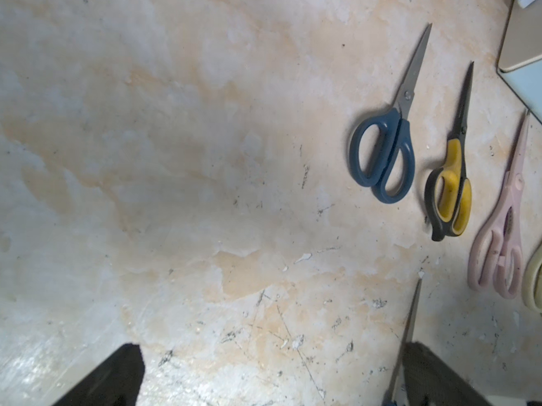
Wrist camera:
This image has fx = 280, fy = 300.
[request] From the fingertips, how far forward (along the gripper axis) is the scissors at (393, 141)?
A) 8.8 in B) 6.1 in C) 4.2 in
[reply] B
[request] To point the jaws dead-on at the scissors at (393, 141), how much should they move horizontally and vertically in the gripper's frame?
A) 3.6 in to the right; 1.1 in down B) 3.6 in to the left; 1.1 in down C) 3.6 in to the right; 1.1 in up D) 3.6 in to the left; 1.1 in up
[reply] C
